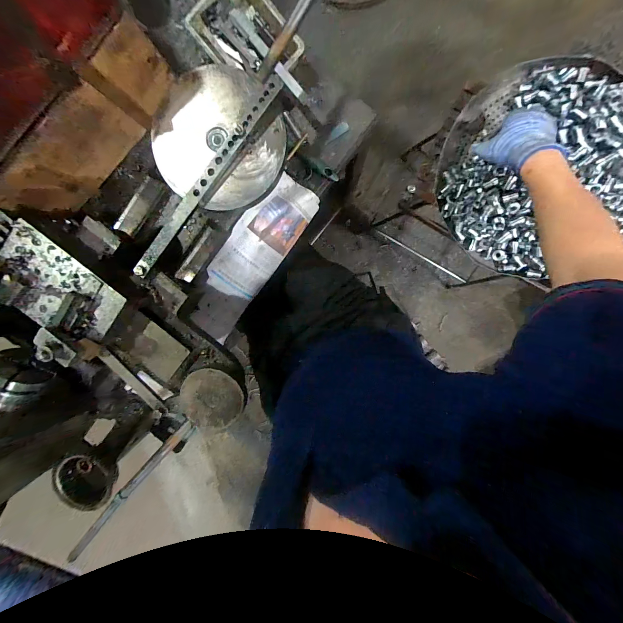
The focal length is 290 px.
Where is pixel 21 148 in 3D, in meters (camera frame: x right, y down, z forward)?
(-0.416, -0.234, 0.410)

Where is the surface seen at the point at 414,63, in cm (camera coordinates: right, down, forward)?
(41.2, -99.3, 114.1)

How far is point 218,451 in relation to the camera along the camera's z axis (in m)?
1.47

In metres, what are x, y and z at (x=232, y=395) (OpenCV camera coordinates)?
(-0.120, 0.129, 0.437)

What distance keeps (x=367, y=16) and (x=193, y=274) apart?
48.98 inches

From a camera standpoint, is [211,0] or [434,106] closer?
[211,0]

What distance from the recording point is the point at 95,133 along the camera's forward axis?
478 mm

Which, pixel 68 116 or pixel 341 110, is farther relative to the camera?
pixel 341 110

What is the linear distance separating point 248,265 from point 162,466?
4.443 feet

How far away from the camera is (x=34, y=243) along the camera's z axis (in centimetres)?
38.2

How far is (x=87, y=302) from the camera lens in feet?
1.27

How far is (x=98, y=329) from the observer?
1.309 feet

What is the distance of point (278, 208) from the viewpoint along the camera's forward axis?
20.29 inches

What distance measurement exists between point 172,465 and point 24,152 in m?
1.44

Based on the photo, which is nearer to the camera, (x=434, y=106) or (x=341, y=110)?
(x=341, y=110)

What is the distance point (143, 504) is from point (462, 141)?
189.6cm

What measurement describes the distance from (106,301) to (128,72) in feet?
1.12

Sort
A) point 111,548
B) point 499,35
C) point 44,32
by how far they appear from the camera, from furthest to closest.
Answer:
point 111,548 > point 499,35 > point 44,32

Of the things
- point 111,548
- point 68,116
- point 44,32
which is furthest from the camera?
point 111,548

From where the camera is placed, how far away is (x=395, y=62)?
1.13 metres

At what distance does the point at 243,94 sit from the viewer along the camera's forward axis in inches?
15.78

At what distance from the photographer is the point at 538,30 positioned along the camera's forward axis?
110.2 centimetres

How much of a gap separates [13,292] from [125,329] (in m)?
0.14
